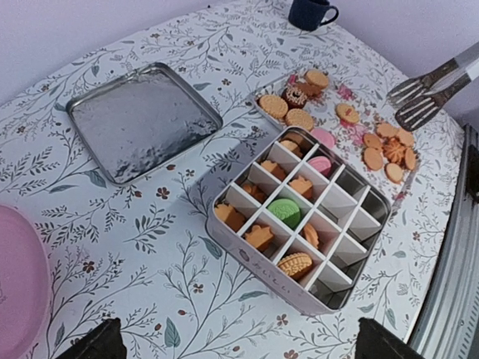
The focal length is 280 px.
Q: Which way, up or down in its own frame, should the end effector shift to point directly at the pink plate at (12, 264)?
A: down
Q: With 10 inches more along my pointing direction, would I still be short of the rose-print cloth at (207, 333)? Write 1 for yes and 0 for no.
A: 0
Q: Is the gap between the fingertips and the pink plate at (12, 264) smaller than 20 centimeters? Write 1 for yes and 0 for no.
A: 0
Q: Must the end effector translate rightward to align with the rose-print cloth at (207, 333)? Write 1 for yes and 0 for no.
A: 0
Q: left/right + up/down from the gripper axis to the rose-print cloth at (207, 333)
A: 1.4 inches to the left; 6.6 inches down
